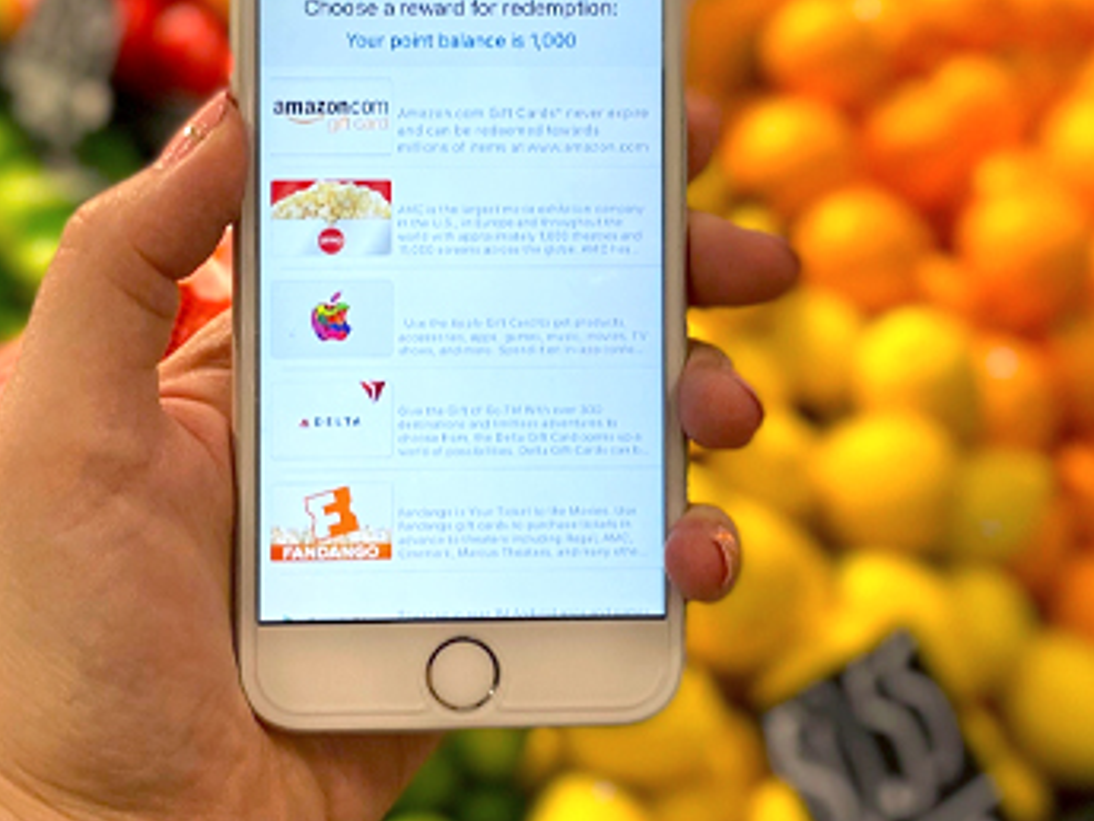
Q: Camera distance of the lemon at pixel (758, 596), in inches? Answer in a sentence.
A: The distance from the camera to the lemon at pixel (758, 596) comes out to 33.4in.
